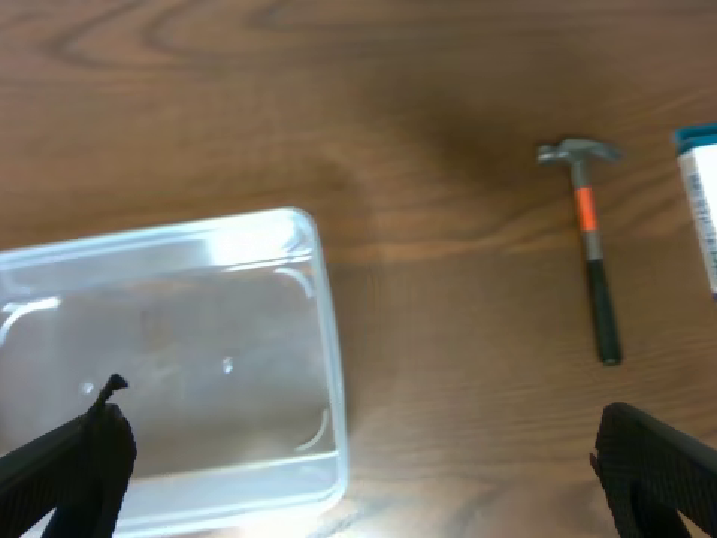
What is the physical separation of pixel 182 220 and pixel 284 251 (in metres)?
0.095

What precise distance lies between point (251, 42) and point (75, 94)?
172 millimetres

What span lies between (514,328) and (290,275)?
18.7 centimetres

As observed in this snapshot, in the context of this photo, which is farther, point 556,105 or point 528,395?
point 556,105

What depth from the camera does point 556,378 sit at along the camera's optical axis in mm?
377

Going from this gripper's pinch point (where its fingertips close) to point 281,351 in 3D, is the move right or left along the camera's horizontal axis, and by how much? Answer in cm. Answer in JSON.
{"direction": "left", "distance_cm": 6.3}

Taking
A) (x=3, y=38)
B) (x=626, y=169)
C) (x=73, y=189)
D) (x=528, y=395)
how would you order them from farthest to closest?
(x=3, y=38) → (x=73, y=189) → (x=626, y=169) → (x=528, y=395)

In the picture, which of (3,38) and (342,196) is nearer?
(342,196)

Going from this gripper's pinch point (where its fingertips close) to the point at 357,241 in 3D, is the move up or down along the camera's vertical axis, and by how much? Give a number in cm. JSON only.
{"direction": "up", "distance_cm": 5.8}

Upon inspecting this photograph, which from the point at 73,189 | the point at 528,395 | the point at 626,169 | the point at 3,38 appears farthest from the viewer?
the point at 3,38

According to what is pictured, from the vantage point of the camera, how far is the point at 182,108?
1.441ft

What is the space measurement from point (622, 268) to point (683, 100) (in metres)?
0.158

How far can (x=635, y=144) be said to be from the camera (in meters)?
0.405

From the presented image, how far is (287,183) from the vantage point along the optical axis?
1.378 feet

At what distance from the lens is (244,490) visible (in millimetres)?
379

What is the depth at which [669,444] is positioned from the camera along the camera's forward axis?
75mm

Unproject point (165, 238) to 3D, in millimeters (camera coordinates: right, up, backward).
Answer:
(-129, 20, -323)

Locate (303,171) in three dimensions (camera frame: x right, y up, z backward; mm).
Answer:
(-47, 85, -421)

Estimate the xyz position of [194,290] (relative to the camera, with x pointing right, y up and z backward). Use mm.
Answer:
(-138, -18, -409)

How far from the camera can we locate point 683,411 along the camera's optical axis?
1.201ft

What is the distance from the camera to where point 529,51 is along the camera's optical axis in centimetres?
42.6

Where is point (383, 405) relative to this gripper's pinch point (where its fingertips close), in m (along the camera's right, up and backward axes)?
(0.019, -0.073, -0.288)

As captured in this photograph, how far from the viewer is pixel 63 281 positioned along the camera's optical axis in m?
0.410

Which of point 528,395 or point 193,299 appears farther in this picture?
point 193,299

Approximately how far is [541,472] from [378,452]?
0.124 metres

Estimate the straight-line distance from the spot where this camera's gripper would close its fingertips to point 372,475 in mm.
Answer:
307

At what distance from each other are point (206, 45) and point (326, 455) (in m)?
0.379
